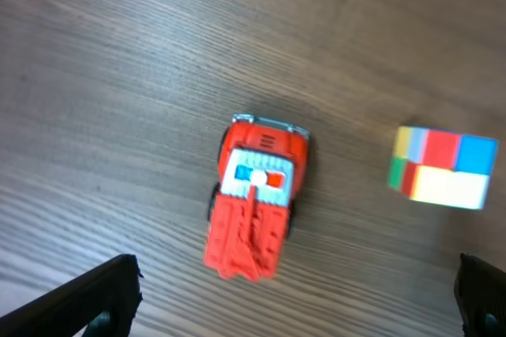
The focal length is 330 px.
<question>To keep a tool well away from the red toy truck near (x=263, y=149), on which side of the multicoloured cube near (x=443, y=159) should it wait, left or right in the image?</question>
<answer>right</answer>
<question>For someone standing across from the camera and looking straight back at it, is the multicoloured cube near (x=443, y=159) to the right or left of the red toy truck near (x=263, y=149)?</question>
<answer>left</answer>
